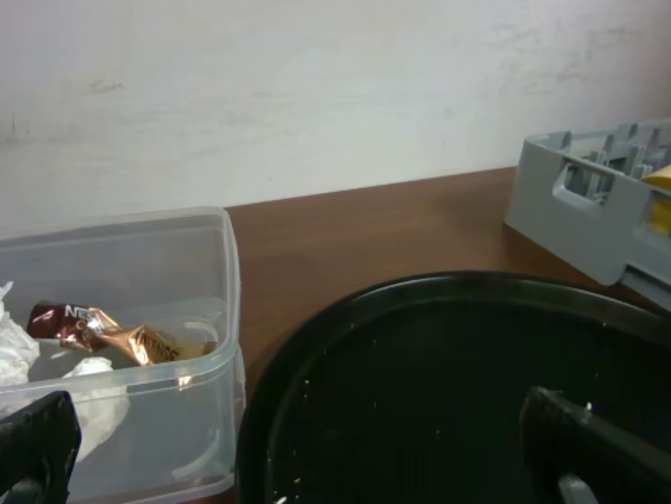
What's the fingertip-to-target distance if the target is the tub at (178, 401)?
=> Roughly 141 millimetres.
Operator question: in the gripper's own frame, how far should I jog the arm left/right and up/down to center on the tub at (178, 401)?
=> Left 59 millimetres, down 88 millimetres.
